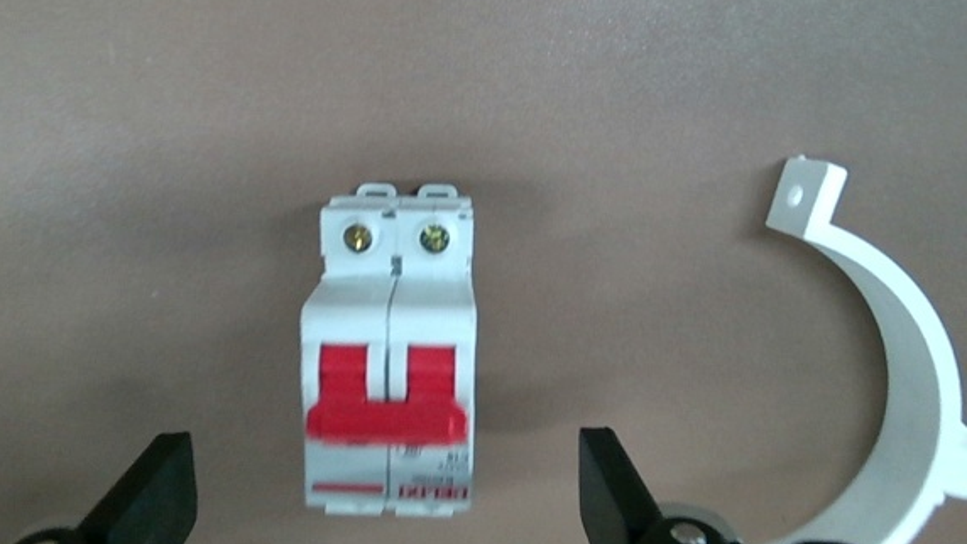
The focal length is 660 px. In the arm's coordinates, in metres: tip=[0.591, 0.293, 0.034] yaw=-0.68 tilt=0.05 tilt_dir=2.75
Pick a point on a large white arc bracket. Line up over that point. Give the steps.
Large white arc bracket: at (917, 463)
Going straight down, the gripper lands at: (386, 441)
Gap right in the image: about 0.148 m
Gap up in the image: about -0.019 m
Image right, in the arm's axes = (cos(yaw), sin(yaw)) = (cos(-0.68), sin(-0.68)) = (0.778, -0.629)
Image up, in the arm's axes = (-sin(yaw), cos(yaw)) = (0.629, 0.778)
Move = gap right * image right + gap up * image up = 0.148 * (0.778, -0.629) + (-0.019) * (0.629, 0.778) = (0.103, -0.108) m
Target = tip + move = (0.591, 0.293) + (0.103, -0.108) = (0.694, 0.185) m
Distance to move = sqrt(0.103^2 + (-0.108)^2) = 0.149 m
Lined up before moving (within 0.02 m)? 0.149 >= 0.02, so no
